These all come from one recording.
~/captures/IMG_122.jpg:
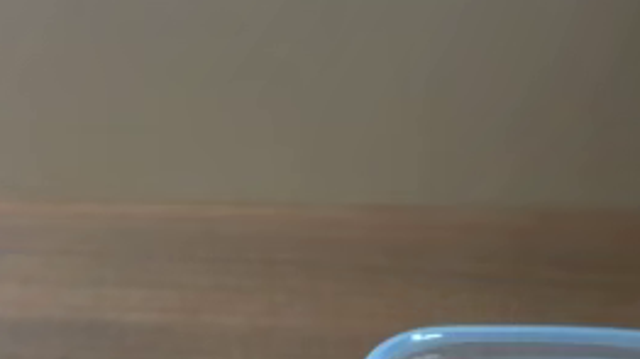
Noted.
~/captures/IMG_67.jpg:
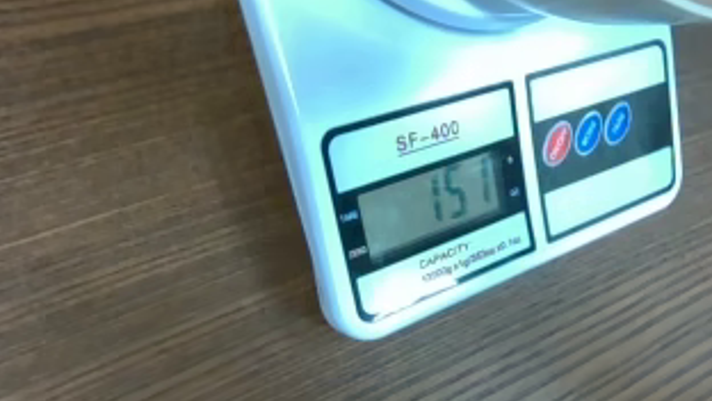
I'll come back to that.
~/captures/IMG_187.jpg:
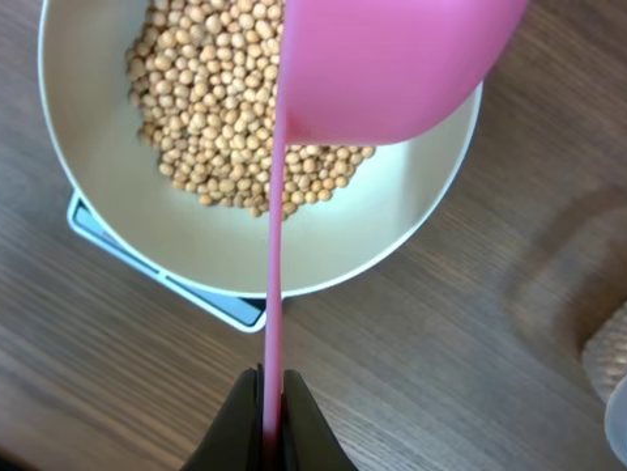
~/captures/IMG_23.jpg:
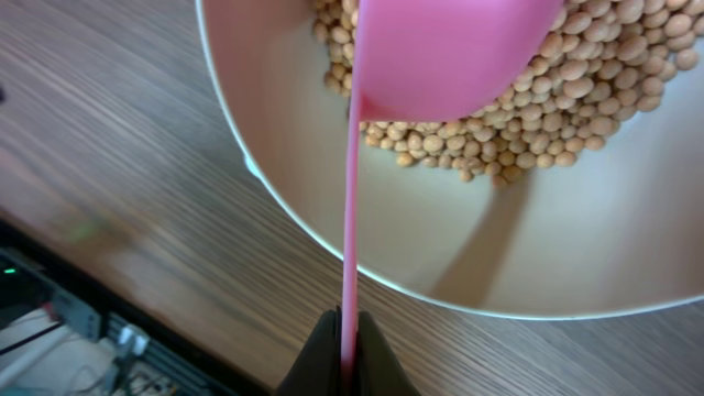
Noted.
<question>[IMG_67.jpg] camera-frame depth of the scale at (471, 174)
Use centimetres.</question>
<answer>21.9</answer>
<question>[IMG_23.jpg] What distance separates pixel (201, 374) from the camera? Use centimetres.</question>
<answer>36.8</answer>
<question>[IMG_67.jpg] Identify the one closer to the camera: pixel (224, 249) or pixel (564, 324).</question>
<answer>pixel (224, 249)</answer>
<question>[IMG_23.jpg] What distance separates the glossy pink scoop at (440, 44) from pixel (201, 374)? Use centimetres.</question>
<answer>39.5</answer>
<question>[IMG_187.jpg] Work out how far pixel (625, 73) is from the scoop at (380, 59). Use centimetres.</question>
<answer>21.9</answer>
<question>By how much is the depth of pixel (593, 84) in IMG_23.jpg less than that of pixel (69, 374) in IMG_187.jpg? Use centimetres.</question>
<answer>19.9</answer>
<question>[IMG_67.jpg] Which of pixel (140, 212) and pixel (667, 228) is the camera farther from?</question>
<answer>pixel (667, 228)</answer>
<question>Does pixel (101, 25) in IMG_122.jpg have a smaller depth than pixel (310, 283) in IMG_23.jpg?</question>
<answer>no</answer>
